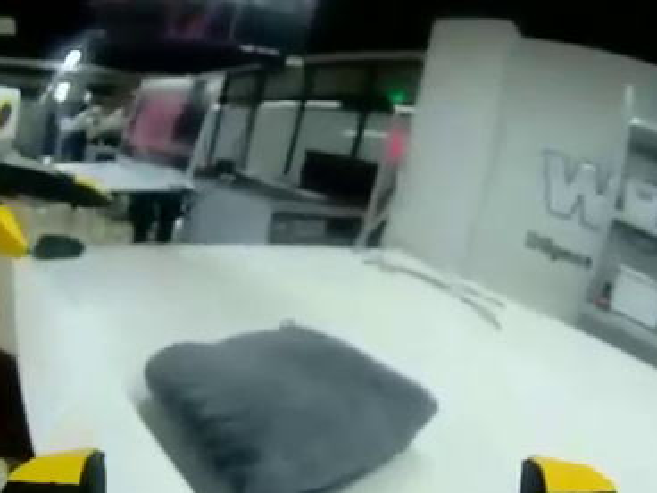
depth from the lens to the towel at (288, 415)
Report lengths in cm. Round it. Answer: approx. 23 cm
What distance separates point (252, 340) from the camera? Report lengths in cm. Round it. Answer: approx. 33 cm
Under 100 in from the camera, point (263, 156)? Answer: nope
